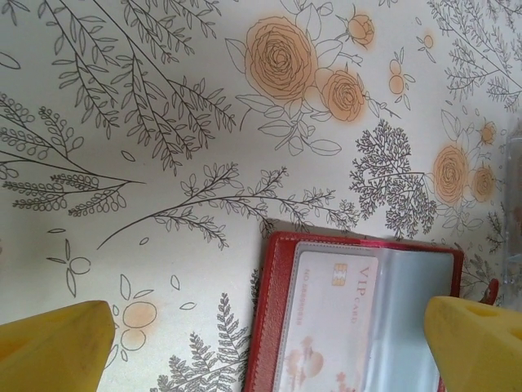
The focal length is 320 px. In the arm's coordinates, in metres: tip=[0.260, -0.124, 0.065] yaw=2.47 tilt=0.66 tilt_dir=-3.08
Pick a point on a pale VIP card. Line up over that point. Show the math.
Pale VIP card: at (325, 349)
Going straight down, the gripper lands at: (209, 272)
Gap right in the picture ≈ 0.058 m
Gap up in the picture ≈ -0.046 m
Picture right, in the arm's axes = (cos(yaw), sin(yaw)) = (cos(2.47), sin(2.47)) = (-0.783, 0.622)
Picture up, in the arm's axes = (-sin(yaw), cos(yaw)) = (-0.622, -0.783)
Move = gap right × picture right + gap up × picture up = 0.058 × (-0.783, 0.622) + (-0.046) × (-0.622, -0.783) = (-0.017, 0.072) m
Target = tip + move = (0.260, -0.124) + (-0.017, 0.072) = (0.243, -0.052) m
Distance to move = √((-0.017)² + 0.072²) = 0.074 m
Lined up to begin with (within 0.02 m)? 0.074 ≥ 0.02, so no
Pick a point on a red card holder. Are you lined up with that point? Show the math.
Red card holder: at (274, 287)
Going straight down, the gripper lands at: (209, 272)
Gap right in the picture ≈ 0.029 m
Gap up in the picture ≈ -0.010 m
Picture right, in the arm's axes = (cos(yaw), sin(yaw)) = (cos(2.47), sin(2.47)) = (-0.783, 0.622)
Picture up, in the arm's axes = (-sin(yaw), cos(yaw)) = (-0.622, -0.783)
Move = gap right × picture right + gap up × picture up = 0.029 × (-0.783, 0.622) + (-0.010) × (-0.622, -0.783) = (-0.016, 0.026) m
Target = tip + move = (0.260, -0.124) + (-0.016, 0.026) = (0.244, -0.098) m
Distance to move = √((-0.016)² + 0.026²) = 0.031 m
Lined up (within 0.02 m)? 0.031 ≥ 0.02, so no
